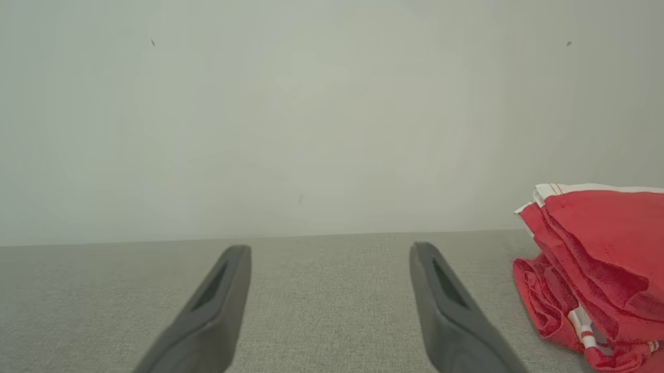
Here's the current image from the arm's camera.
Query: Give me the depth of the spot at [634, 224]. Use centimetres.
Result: 28.5
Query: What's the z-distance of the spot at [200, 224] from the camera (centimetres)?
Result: 67.7
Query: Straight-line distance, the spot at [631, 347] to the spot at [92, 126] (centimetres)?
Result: 73.3
